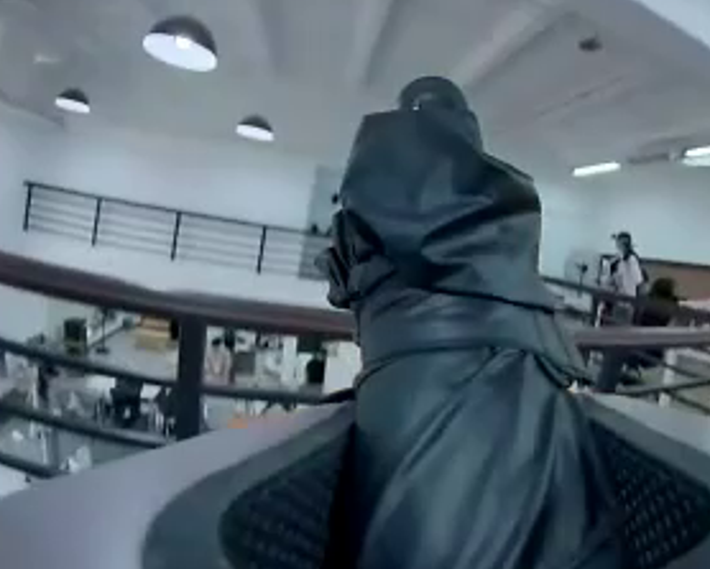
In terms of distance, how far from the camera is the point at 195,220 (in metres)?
6.489

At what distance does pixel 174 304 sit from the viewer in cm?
96.1

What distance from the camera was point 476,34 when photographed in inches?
143.62

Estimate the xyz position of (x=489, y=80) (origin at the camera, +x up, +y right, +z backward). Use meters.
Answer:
(2.733, 1.714, -4.446)

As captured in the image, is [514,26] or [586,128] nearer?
[514,26]

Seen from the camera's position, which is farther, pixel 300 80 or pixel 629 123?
pixel 300 80

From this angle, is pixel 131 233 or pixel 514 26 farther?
pixel 131 233

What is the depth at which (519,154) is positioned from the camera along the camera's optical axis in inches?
259.98

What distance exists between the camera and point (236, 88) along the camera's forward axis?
5825 millimetres

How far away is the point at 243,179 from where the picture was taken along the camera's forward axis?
21.287ft

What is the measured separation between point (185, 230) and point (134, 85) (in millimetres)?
2509

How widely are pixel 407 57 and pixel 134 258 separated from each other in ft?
17.784

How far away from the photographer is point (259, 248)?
22.197 feet

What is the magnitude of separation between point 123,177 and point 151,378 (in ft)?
21.040

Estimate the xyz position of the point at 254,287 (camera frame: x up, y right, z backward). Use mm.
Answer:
(-61, -1743, -6841)

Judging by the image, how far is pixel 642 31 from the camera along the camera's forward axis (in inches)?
39.62

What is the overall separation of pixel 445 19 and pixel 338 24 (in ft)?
4.458

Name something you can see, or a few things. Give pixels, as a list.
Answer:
- umbrella [438,261]
